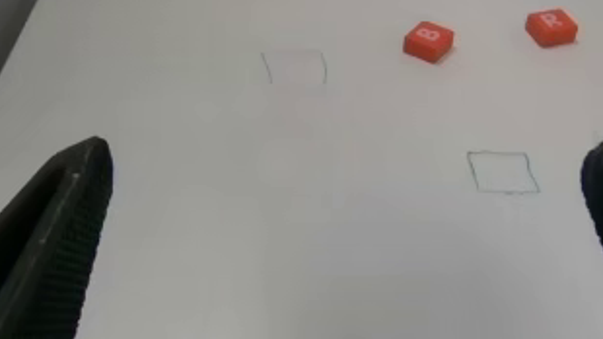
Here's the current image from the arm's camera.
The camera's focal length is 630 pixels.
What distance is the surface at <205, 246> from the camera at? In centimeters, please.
Approximately 38.2 cm.
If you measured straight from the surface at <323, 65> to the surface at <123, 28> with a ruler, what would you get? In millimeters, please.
Approximately 186 mm.
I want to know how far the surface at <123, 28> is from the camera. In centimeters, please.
Approximately 55.7 cm.
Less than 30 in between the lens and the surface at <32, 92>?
Yes.
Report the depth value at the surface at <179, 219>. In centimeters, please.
Approximately 39.9 cm.
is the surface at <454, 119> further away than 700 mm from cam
No.
